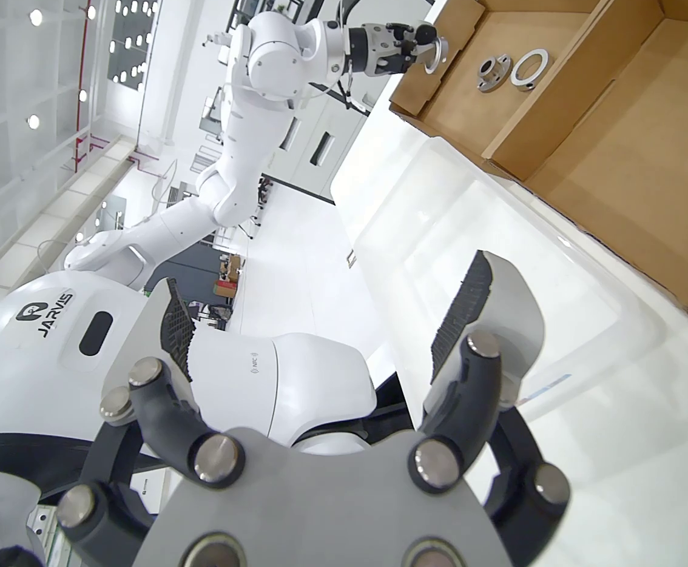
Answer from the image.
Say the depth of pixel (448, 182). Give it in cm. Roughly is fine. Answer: about 42 centimeters
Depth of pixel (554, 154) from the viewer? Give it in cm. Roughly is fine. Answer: about 31 centimeters
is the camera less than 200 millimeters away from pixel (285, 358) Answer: nope
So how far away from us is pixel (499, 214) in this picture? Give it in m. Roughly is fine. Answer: about 0.36 meters
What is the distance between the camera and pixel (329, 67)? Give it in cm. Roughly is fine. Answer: about 38 centimeters
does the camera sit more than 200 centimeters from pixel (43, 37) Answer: yep
